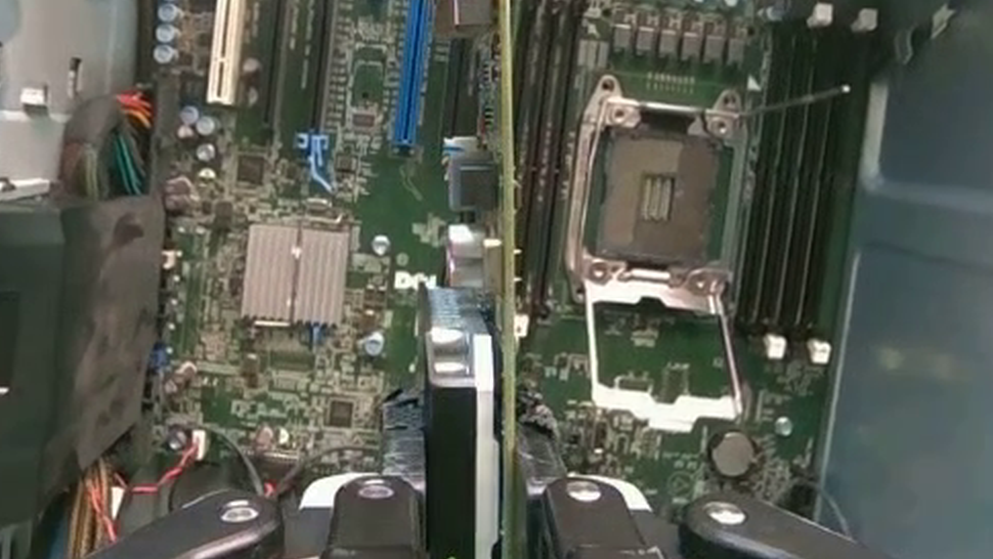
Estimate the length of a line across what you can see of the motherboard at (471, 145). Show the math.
Actual size ≈ 30.5 cm
Edges: (178, 116), (852, 183)
Apparent size = √((852 - 178)² + (183 - 116)²) = 677 px
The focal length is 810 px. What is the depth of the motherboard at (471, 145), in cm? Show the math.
Depth = focal length × actual size / apparent size = 810 × 30.5 / 677 = 36.5 cm
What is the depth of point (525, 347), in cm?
36.7
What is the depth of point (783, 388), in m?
0.371
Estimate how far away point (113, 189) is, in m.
0.311
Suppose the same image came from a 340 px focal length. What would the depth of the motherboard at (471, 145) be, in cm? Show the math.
Depth = focal length × actual size / apparent size = 340 × 30.5 / 677 = 15.3 cm
